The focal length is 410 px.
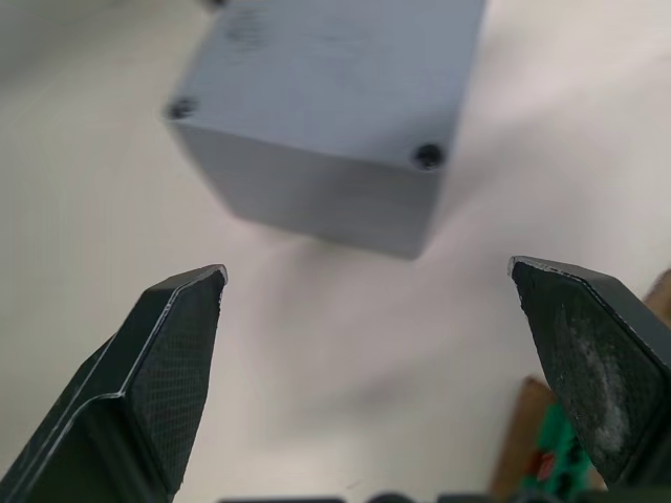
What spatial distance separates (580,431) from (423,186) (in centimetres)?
6.4

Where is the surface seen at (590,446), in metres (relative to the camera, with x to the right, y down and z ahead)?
(0.047, 0.037, 0.074)

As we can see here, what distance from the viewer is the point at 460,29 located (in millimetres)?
113

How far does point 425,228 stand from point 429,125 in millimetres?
37

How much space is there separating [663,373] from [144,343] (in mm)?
77

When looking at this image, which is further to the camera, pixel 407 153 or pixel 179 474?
pixel 407 153

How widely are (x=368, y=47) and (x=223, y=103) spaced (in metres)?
0.04

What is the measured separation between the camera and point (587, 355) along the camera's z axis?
74mm

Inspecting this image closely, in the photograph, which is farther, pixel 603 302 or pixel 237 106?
pixel 237 106

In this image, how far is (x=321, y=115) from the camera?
0.11 m

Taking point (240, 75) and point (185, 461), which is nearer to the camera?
point (185, 461)

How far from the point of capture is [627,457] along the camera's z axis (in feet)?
0.21

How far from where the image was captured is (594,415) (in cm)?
7.3

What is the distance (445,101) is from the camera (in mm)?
106

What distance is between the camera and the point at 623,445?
66mm

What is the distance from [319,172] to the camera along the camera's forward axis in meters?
0.12

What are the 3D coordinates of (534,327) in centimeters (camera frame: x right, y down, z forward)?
(4.6, 1.9, 9.5)
